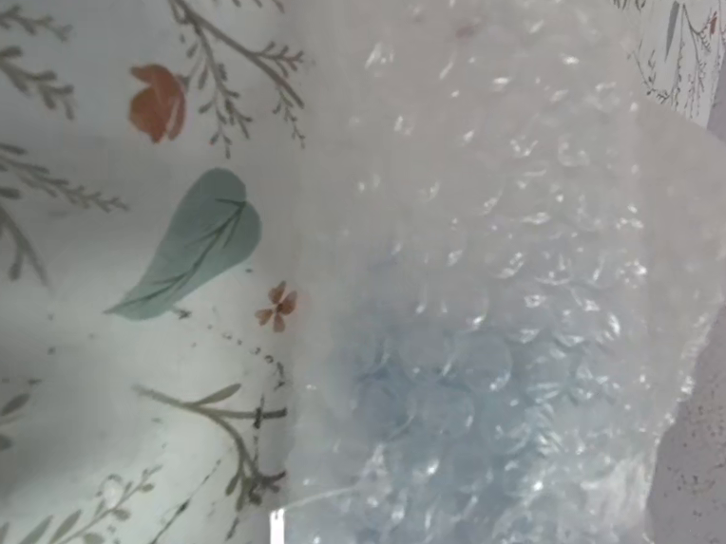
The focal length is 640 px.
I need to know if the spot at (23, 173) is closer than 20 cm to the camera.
Yes.

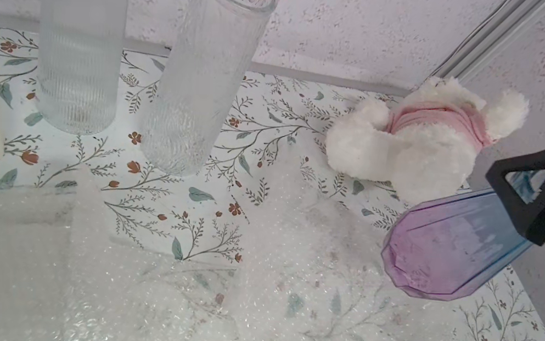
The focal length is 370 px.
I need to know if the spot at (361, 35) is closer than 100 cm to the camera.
Yes.

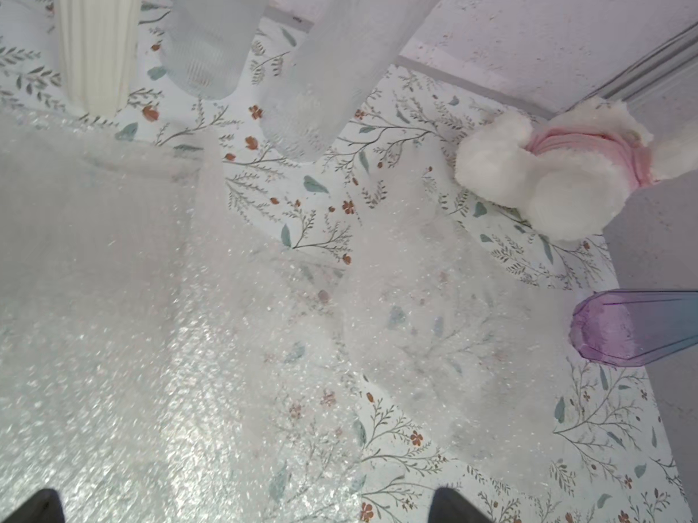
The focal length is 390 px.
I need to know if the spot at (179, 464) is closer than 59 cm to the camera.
Yes.

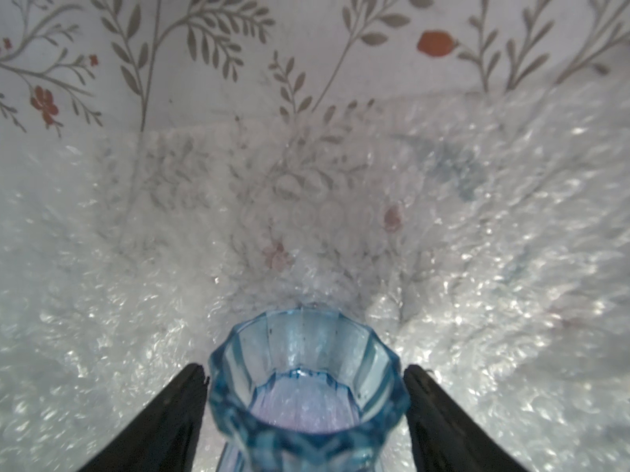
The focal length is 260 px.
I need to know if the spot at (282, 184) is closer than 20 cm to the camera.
Yes.

